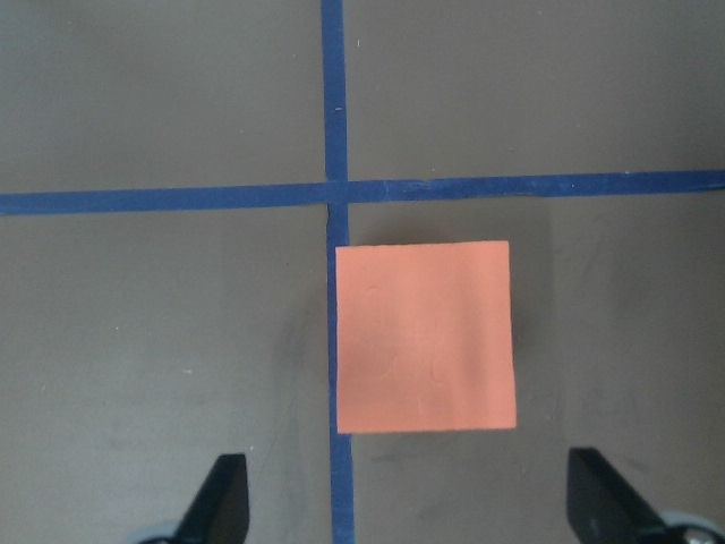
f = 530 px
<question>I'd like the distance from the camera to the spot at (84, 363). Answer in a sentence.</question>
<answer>The depth is 23.8 cm.</answer>
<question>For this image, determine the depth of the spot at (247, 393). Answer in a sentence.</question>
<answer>The camera is 23.6 cm from the spot at (247, 393).</answer>
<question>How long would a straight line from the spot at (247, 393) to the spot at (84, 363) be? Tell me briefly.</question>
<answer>Somewhere around 7.6 cm.</answer>
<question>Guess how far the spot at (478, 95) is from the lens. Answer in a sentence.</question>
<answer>It's 23.6 cm away.</answer>
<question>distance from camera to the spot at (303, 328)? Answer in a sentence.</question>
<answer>That's 23.6 cm.</answer>
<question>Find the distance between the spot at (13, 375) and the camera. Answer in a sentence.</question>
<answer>The camera is 23.9 cm from the spot at (13, 375).</answer>
